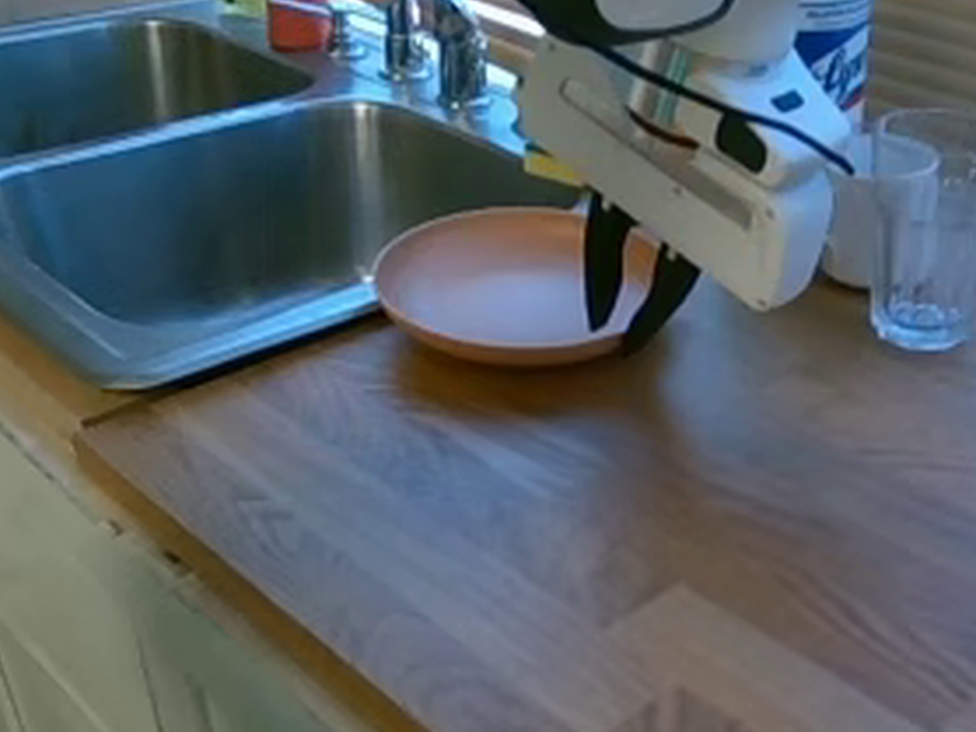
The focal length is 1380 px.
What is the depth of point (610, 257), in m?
0.800
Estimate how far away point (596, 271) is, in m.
0.811
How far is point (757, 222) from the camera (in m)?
0.704
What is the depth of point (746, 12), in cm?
64.7
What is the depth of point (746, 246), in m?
0.716
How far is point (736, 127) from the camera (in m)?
0.668
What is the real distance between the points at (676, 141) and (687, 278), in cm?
9.0
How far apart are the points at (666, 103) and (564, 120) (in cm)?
10.4
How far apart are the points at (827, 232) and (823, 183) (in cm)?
2.7
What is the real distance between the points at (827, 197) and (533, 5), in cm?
19.3
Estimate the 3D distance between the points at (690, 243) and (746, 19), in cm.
13.2
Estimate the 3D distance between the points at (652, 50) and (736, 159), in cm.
6.6
